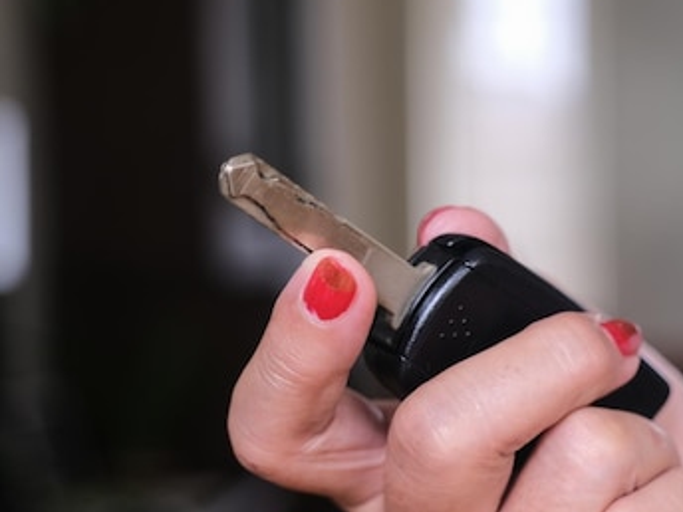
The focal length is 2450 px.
Question: Let's figure out how wide the metal key blade near <320, 229> is. Give it in meters.
Answer: 0.008 m.

Question: Give the true size of the metal key blade near <320, 229> along its longest axis.
[a] 0.025 m [b] 0.039 m
Answer: [b]

